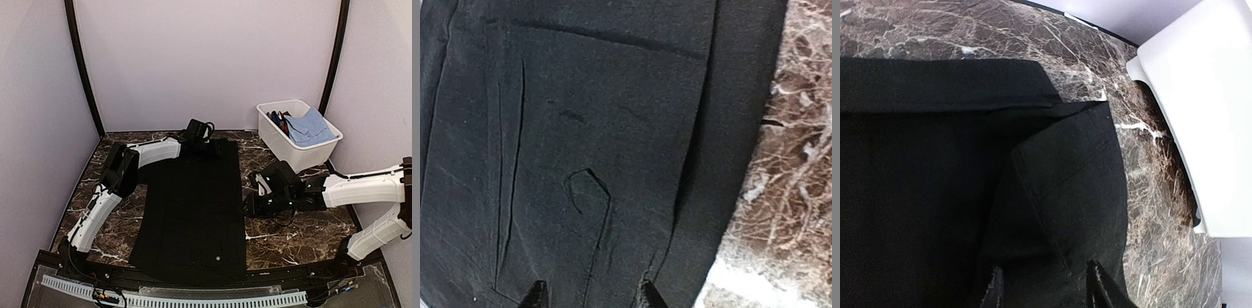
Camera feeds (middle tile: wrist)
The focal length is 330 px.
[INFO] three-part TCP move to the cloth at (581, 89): 0.6 cm left, 2.5 cm up, 12.0 cm forward.
